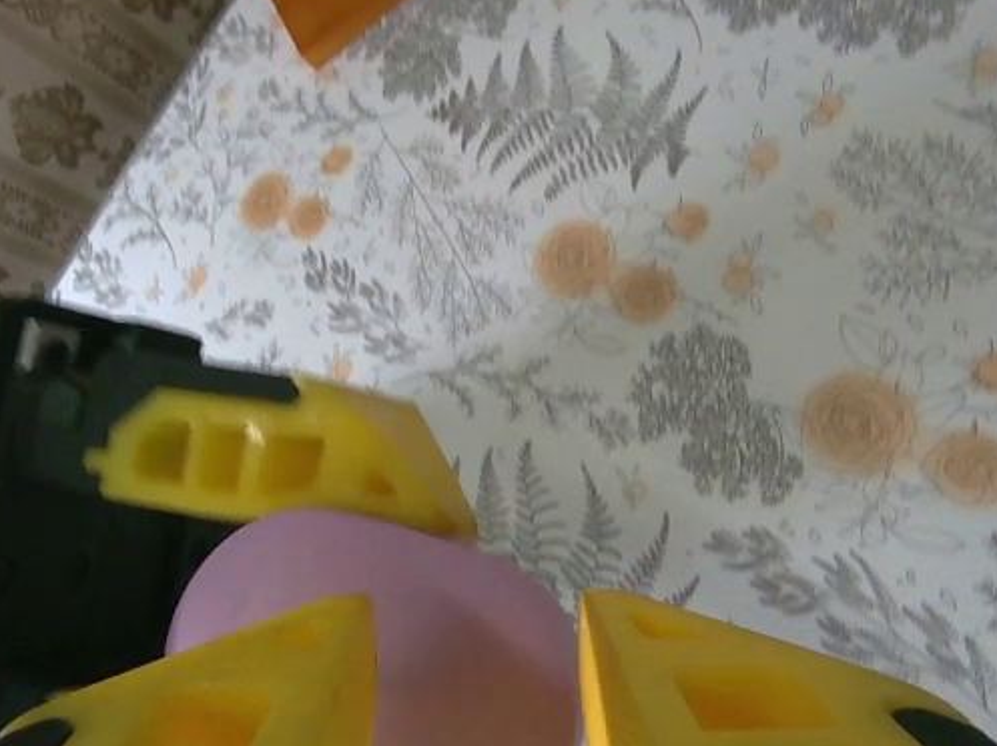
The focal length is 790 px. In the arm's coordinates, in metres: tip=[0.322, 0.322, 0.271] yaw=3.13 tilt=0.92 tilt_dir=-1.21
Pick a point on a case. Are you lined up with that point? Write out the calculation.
Case: at (420, 652)
Where the gripper would land if lowered vertically: (529, 631)
Error right in the picture ≈ -0.013 m
Error up in the picture ≈ -0.002 m
Picture right, in the arm's axes = (cos(yaw), sin(yaw)) = (cos(3.13), sin(3.13)) = (-1.000, 0.012)
Picture up, in the arm's axes = (-sin(yaw), cos(yaw)) = (-0.012, -1.000)
Move = error right · picture right + error up · picture up = -0.013 · (-1.000, 0.012) + (-0.002) · (-0.012, -1.000) = (0.013, 0.002) m
Goal = tip + move = (0.322, 0.322) + (0.013, 0.002) = (0.335, 0.324) m
Length of the move = √(0.013² + 0.002²) = 0.013 m
Lined up (within 0.02 m)? 0.013 < 0.02, so yes
